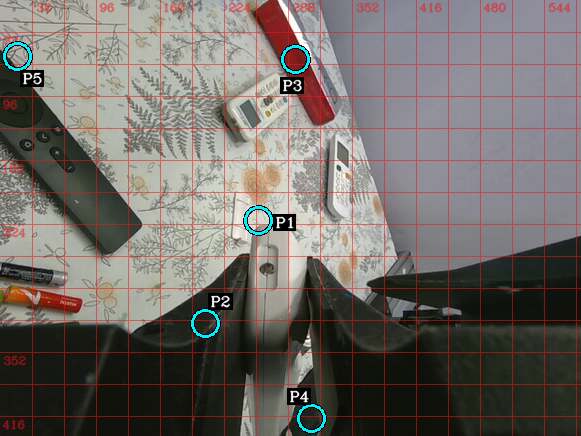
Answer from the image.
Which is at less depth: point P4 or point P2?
point P2

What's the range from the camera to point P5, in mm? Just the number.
248

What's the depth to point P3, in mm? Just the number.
513

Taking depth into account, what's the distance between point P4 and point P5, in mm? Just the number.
451

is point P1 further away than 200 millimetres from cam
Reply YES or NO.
YES.

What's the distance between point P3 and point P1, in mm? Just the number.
256

